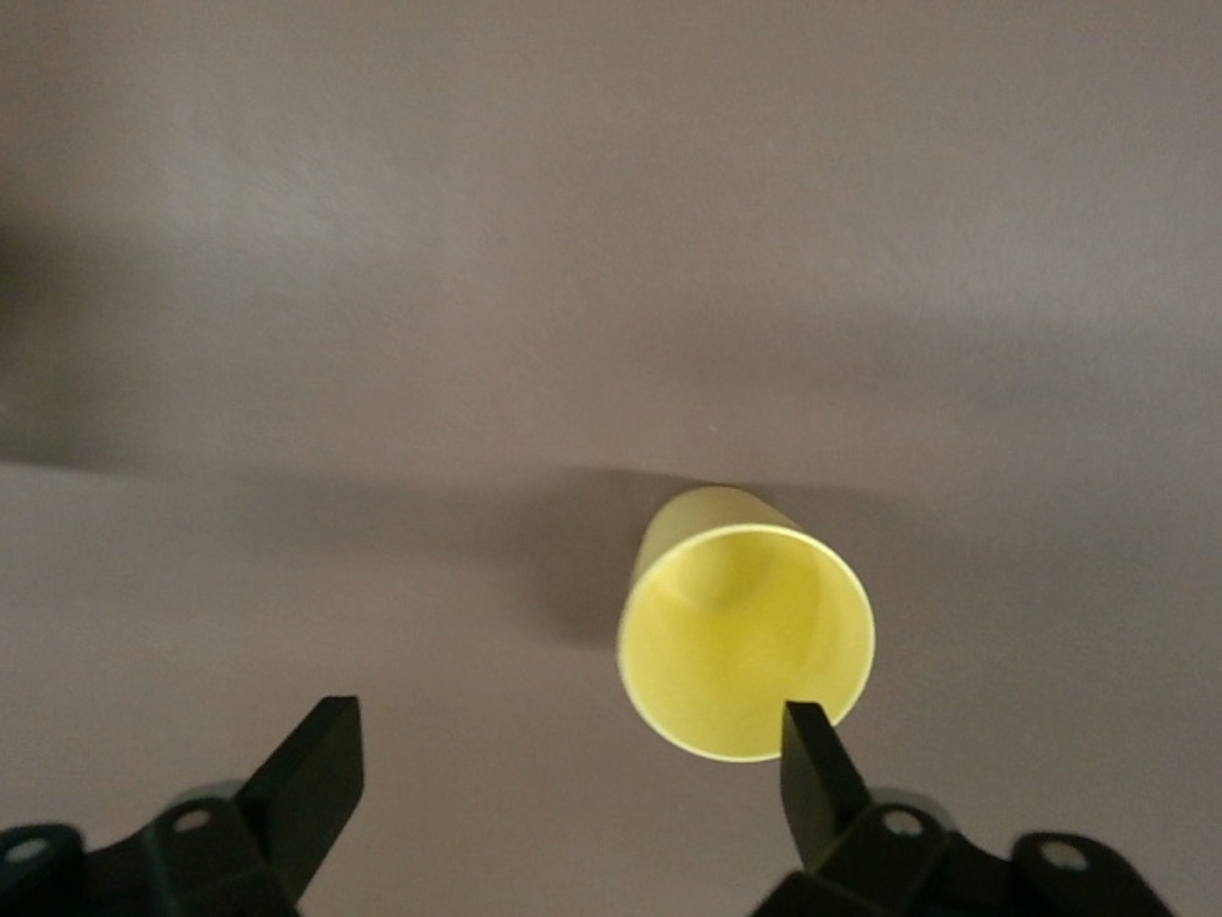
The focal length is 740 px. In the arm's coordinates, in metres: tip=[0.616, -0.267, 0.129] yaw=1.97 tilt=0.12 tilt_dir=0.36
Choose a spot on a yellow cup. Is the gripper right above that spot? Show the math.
Yellow cup: at (749, 619)
Spot straight below the gripper: (592, 553)
Offset right in the image ~ 0.061 m
Offset up in the image ~ -0.023 m
Image right, in the arm's axes = (cos(yaw), sin(yaw)) = (cos(1.97), sin(1.97)) = (-0.389, 0.921)
Image up, in the arm's axes = (-sin(yaw), cos(yaw)) = (-0.921, -0.389)
Move = offset right * image right + offset up * image up = 0.061 * (-0.389, 0.921) + (-0.023) * (-0.921, -0.389) = (-0.003, 0.065) m
New position = tip + move = (0.616, -0.267) + (-0.003, 0.065) = (0.613, -0.202) m
Length of the move = sqrt((-0.003)**2 + 0.065**2) = 0.065 m
Lined up (within 0.02 m)? 0.065 >= 0.02, so no
